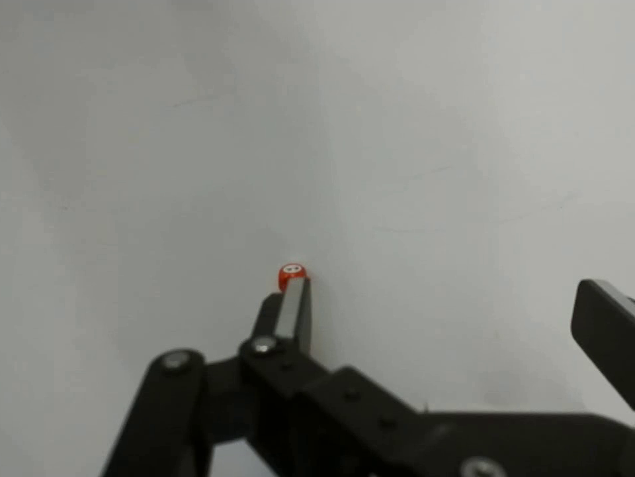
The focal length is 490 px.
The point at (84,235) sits 24 cm from the camera.
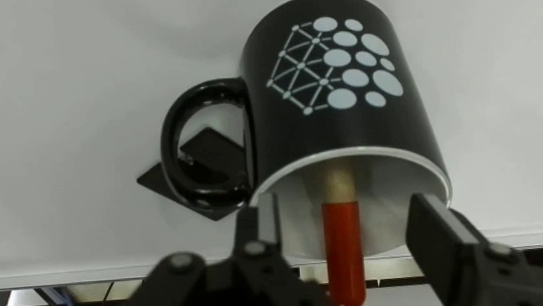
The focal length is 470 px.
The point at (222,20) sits 23 cm from the camera.
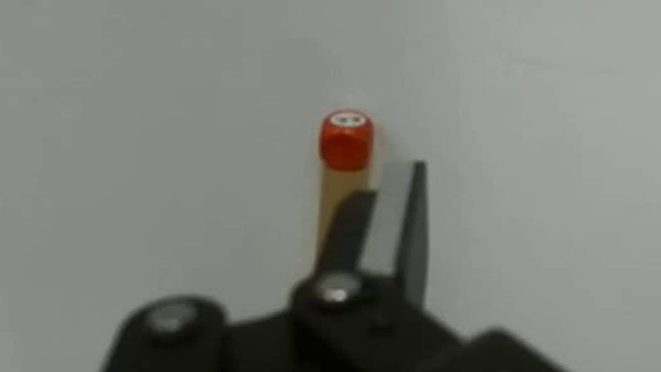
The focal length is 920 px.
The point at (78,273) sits 27 cm from the camera.
